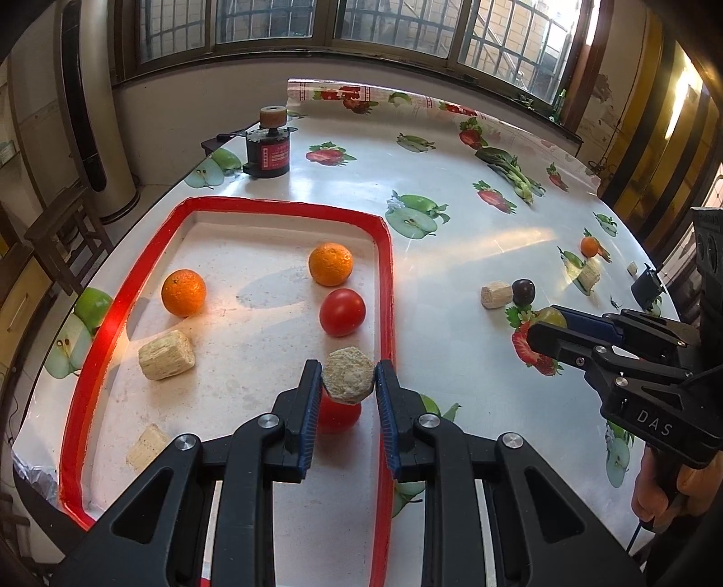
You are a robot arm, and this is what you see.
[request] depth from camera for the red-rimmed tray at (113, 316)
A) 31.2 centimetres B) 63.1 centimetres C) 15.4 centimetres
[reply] C
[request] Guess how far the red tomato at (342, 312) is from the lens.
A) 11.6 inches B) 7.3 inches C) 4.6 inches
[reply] B
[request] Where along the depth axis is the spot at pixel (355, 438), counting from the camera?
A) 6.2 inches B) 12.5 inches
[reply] A
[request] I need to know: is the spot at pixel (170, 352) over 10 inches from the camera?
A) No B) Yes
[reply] A
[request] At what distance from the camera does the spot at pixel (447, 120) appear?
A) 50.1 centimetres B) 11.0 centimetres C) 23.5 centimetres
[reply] A
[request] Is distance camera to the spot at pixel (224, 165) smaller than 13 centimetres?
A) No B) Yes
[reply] A
